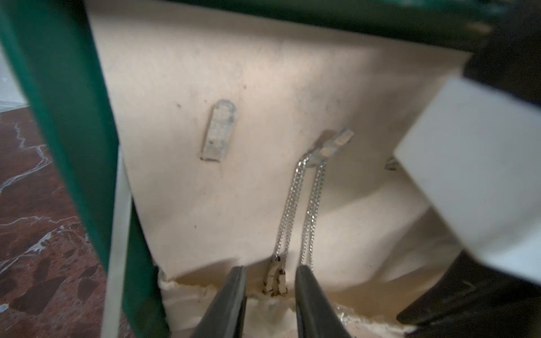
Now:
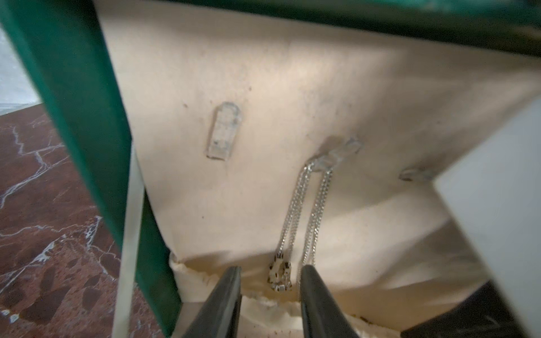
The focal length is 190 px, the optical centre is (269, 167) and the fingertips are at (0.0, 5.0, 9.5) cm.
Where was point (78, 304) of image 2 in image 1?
[73, 294]
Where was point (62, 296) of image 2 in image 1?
[56, 286]
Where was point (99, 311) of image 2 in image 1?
[95, 301]
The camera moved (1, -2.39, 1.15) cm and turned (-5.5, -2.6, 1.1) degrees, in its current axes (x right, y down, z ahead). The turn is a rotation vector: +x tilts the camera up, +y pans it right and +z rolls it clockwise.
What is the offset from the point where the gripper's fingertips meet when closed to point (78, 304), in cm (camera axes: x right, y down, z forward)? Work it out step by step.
Same point in image 1: (73, 294)
Lens distortion: small
Without the rotation = (73, 294) rotated by (5.5, 2.6, -1.1) degrees = (102, 268)
Disparity in y = 268 - 304 = -36 px
Pixels from centre = 268 - 167 = 101 px
Depth = (focal length × move down - pixels from centre × move ahead) / disparity = (190 × (-2.39) - 101 × 1.15) / (-36) = (-454.1 - 116.15) / (-36) = -570.25 / (-36) = 15.8 cm
Right of the camera ≈ -16.0 cm
Down from the camera ≈ 10.7 cm
Offset = (right, down, depth) - fingertips = (-16.0, 10.7, 15.8) - (0.0, 5.0, 9.5) = (-16.0, 5.7, 6.3) cm
Between the fingers? no
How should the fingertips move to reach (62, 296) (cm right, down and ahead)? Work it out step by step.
Same point in image 1: (56, 286)
Lens distortion: small
Without the rotation = (56, 286) rotated by (5.5, 2.6, -1.1) degrees = (87, 261)
Disparity in y = 261 - 296 = -35 px
Pixels from centre = 261 - 167 = 94 px
Depth = (focal length × move down - pixels from centre × move ahead) / disparity = (190 × (-2.39) - 94 × 1.15) / (-35) = (-454.1 - 108.1) / (-35) = -562.2 / (-35) = 16.1 cm
Right of the camera ≈ -17.6 cm
Down from the camera ≈ 10.3 cm
Offset = (right, down, depth) - fingertips = (-17.6, 10.3, 16.1) - (0.0, 5.0, 9.5) = (-17.6, 5.3, 6.6) cm
Between the fingers? no
